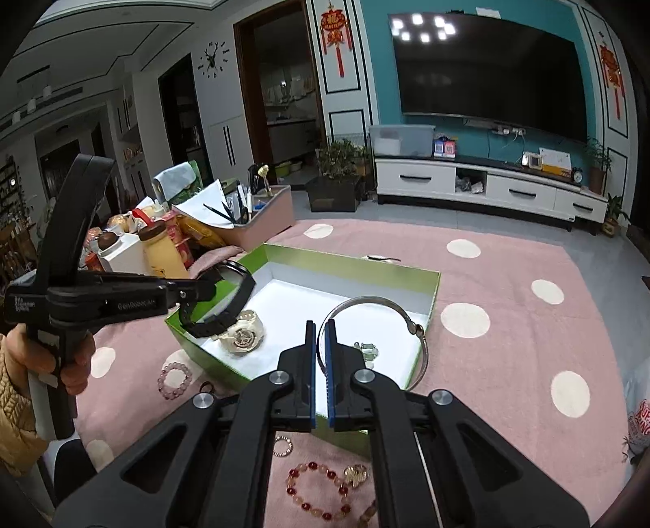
### Determine whether the surface at <120, 217> is located at a distance greater than 1m from the camera. Answer yes or no.
no

### Answer this for the image: the surface at <117, 178> closer to the camera than the surface at <237, 138>? Answer yes or no.
no

### What's the distance from my viewpoint to the surface at <485, 398>?
approximately 0.19m

### Find the distance between the surface at <139, 94> and the camera.
approximately 2.20m

### How far away from the viewer does the surface at <421, 150> sit?
approximately 1.54m

### Can you tell how far the surface at <273, 218> is from the camera?
approximately 0.57m

### Tell me how far it is between the surface at <139, 94> and the surface at <120, 217>.
approximately 3.39m

